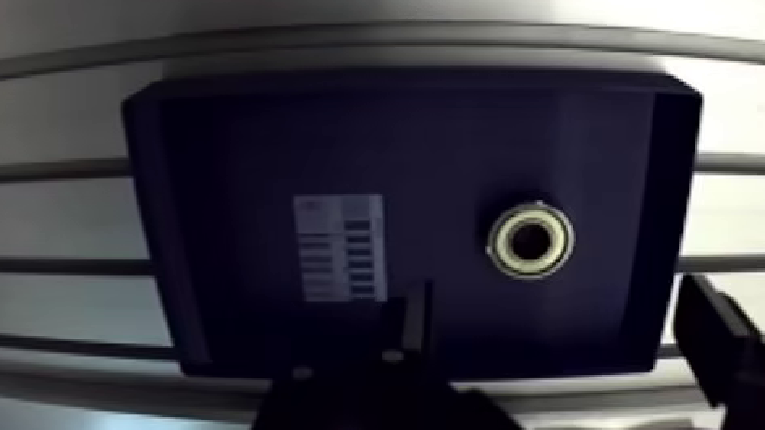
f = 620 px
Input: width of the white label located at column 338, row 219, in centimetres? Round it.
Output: 4 centimetres
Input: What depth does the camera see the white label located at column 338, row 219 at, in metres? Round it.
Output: 0.25 metres
